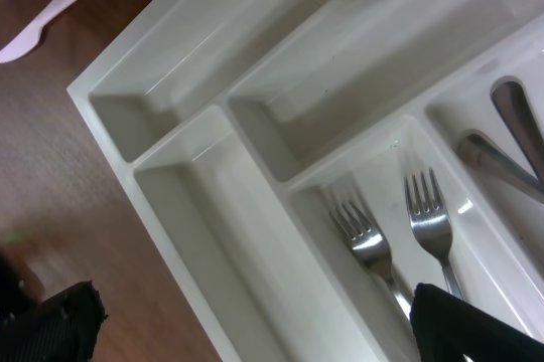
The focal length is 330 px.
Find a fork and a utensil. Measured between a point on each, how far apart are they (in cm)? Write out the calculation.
Fork: at (429, 217), depth: about 24.0 cm
Utensil: at (24, 43), depth: about 36.3 cm
Gap in the image plane: about 42.7 cm
Depth gap = 36.3 - 24.0 = 12.3 cm
Straight-line distance = sqrt(gap in the image plane^2 + depth gap^2) = sqrt(42.7^2 + 12.3^2) = 44.4 cm
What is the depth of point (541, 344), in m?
0.061
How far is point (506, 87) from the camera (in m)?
0.219
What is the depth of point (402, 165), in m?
0.244
